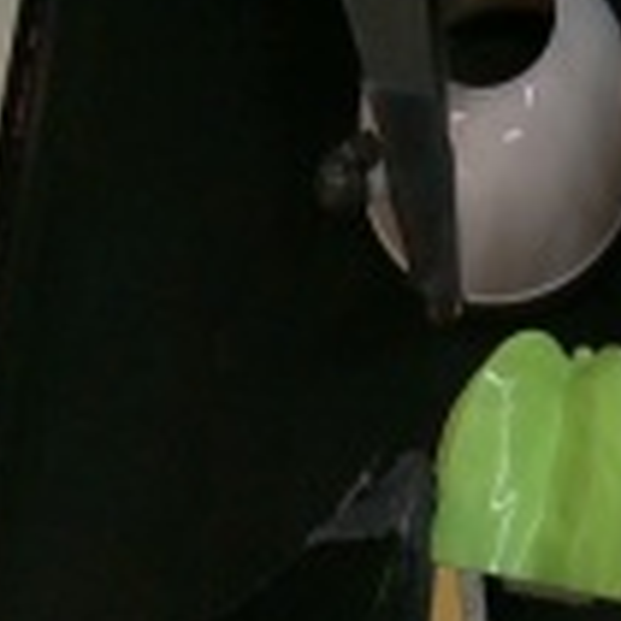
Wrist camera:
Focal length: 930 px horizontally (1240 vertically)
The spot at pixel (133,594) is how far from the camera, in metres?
Roughly 0.355 m from the viewpoint.
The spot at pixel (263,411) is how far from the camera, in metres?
Roughly 0.369 m from the viewpoint.
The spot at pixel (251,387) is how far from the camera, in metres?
Roughly 0.374 m from the viewpoint.
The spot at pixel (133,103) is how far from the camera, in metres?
Roughly 0.450 m from the viewpoint.
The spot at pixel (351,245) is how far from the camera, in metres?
Roughly 0.386 m from the viewpoint.
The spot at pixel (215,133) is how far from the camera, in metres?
Roughly 0.429 m from the viewpoint.
